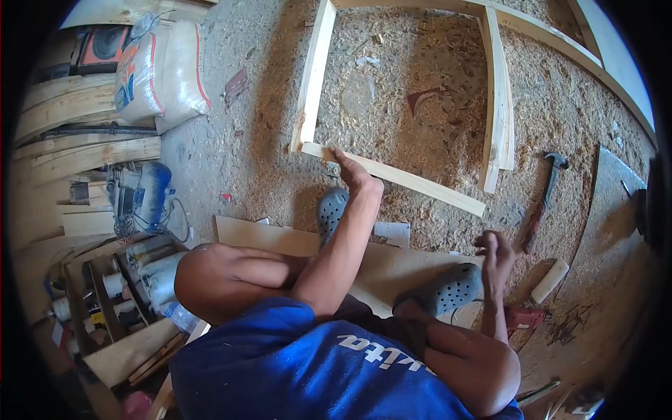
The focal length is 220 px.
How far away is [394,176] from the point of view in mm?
417

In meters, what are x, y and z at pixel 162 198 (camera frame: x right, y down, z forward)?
(-1.184, -0.054, 1.112)

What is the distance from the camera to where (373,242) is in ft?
2.006

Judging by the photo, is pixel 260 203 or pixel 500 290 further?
pixel 260 203

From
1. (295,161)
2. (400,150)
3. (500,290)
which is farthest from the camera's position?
(295,161)

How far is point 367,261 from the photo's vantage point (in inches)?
24.98

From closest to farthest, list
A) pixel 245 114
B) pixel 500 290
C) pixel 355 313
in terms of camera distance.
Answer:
pixel 500 290, pixel 355 313, pixel 245 114

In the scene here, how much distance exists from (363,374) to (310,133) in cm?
52.8

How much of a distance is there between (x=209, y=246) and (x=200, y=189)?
0.889 meters

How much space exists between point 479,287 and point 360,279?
0.379 m

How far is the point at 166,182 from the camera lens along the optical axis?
1.101m

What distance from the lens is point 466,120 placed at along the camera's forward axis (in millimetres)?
423

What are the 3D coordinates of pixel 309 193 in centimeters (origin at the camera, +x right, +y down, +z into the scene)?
(-8.3, -4.2, 68.8)

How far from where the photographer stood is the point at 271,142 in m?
0.722

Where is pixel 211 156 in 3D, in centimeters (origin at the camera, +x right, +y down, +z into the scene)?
(-61.5, -25.0, 91.7)

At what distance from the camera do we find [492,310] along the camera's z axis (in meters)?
0.311

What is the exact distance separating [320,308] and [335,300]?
0.031 m

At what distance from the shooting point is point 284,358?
17.0cm

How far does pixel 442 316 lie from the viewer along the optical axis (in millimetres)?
556

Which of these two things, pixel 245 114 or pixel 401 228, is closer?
pixel 401 228

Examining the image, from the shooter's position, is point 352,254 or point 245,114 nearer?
point 352,254

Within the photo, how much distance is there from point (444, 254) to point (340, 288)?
0.326 metres

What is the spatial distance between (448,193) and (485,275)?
184 mm
